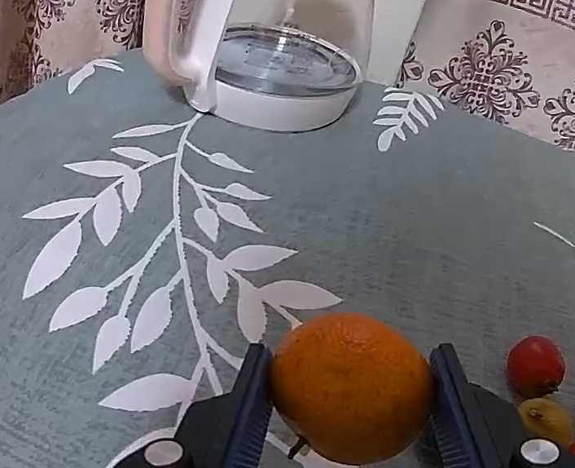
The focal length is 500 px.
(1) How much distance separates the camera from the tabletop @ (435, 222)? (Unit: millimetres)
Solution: About 312mm.
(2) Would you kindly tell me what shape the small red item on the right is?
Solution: The small red item on the right is round.
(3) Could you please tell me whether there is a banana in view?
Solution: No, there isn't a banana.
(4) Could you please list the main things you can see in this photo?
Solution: I can see an orange fruit held between dark gripper fingers, a white and clear container, a small round red item, and a grey cloth with white leaves.
